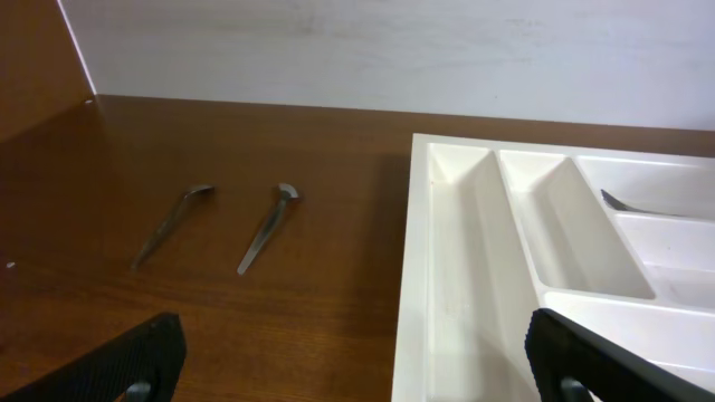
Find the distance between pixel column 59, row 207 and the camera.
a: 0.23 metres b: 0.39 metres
b

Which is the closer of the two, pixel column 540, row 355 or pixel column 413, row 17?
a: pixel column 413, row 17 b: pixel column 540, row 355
b

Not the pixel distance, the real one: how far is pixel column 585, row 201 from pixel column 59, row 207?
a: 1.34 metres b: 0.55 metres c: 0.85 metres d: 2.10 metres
b

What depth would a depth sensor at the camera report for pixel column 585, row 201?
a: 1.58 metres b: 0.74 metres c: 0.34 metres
c

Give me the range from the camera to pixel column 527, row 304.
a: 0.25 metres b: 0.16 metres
a

